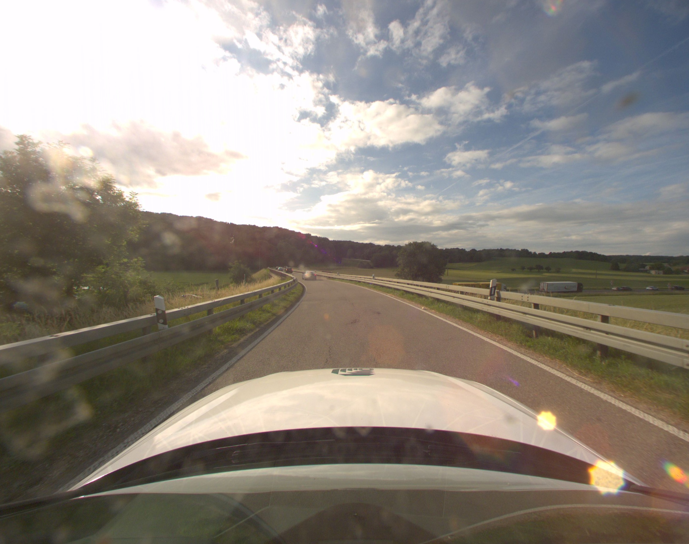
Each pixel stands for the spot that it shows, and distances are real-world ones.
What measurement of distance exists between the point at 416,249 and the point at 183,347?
175 feet

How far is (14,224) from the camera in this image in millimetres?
9029

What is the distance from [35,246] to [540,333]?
14.0 metres

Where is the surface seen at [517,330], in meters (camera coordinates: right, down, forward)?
(3.60, 1.27, 5.51)

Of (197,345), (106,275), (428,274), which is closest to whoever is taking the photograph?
(197,345)

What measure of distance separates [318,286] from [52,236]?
1953 centimetres

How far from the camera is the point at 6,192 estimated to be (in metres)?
8.21

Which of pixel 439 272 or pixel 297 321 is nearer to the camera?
pixel 297 321

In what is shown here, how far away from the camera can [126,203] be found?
9898 mm

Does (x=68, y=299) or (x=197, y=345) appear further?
(x=68, y=299)

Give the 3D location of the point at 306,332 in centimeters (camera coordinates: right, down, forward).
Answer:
(-112, 158, 666)

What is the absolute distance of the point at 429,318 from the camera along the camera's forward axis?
7940 millimetres

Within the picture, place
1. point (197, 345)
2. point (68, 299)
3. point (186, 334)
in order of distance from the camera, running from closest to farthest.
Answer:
point (186, 334) < point (197, 345) < point (68, 299)

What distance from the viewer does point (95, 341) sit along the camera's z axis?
10.8 ft

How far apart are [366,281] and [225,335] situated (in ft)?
61.1

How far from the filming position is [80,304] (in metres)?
8.82

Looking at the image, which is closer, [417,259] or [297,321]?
[297,321]

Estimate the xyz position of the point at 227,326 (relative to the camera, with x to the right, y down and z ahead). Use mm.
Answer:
(-3262, 1499, 6931)

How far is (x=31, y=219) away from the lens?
7936 mm

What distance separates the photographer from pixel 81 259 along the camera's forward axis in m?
9.40

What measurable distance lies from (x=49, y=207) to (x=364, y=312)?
10.9 m

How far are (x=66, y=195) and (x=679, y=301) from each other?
89.8 meters

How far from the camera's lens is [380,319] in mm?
8067
